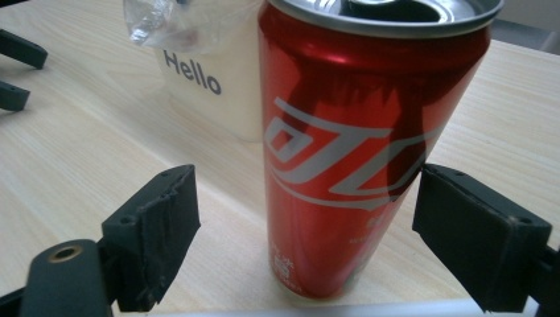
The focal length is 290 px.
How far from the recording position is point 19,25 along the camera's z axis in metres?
0.38

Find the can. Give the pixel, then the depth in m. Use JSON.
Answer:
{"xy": [357, 152], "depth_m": 0.086}

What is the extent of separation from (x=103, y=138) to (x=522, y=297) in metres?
0.28

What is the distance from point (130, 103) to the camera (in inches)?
10.80

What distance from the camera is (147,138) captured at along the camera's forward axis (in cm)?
24.4

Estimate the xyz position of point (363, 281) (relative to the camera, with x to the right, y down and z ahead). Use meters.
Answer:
(0.049, 0.072, 0.167)

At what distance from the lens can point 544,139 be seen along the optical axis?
25.2 cm

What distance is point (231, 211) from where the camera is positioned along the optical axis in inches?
7.72

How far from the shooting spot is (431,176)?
0.09 meters

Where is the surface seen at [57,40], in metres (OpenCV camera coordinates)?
(-0.279, -0.149, 0.358)

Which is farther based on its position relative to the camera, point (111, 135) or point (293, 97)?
point (111, 135)

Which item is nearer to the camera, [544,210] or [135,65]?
[544,210]

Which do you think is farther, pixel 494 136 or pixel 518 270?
pixel 494 136

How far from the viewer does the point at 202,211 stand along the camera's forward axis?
0.20 metres

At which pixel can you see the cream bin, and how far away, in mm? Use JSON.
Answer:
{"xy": [205, 73], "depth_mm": 213}

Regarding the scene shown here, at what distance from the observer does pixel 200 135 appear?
24.6 cm

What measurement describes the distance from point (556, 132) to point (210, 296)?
321 mm

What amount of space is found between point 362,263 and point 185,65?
0.19 m

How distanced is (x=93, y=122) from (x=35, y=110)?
0.206 feet
